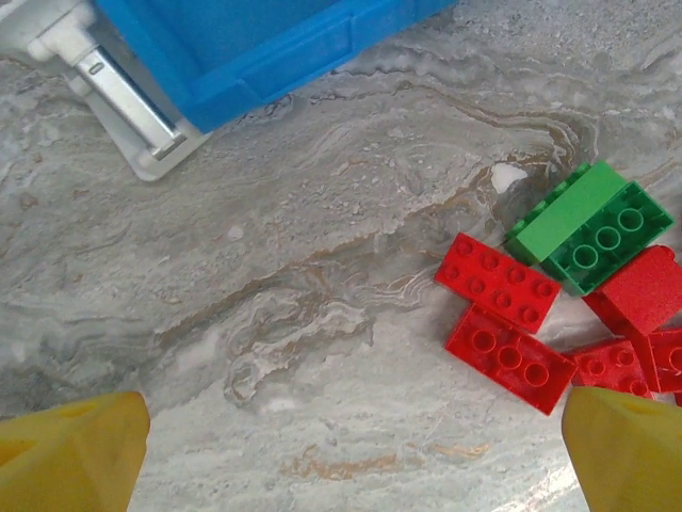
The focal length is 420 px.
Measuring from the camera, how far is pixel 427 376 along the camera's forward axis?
0.252 meters

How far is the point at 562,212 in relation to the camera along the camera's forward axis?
0.224 meters

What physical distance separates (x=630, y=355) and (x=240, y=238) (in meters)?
0.240

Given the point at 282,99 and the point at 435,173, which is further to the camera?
the point at 282,99

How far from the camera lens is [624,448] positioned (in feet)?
0.240

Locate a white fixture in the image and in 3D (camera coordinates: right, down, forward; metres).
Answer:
(100,85), at (-0.147, -0.102, 0.247)

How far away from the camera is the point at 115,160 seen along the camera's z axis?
304 mm

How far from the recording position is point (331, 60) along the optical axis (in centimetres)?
26.0

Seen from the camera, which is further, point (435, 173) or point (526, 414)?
point (435, 173)

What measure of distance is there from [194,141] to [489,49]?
0.208m

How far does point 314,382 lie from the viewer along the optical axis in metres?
0.261

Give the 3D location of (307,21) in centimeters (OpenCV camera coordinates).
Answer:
(-2.2, -13.4, 23.7)

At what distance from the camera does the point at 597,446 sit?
8.1cm

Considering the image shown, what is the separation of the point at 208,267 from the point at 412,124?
0.547ft

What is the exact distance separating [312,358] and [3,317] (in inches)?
9.05

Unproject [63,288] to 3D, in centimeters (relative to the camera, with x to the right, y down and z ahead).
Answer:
(-20.2, 2.3, 29.5)

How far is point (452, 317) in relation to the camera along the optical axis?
0.255 metres

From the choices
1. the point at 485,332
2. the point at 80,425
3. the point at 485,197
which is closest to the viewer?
the point at 80,425
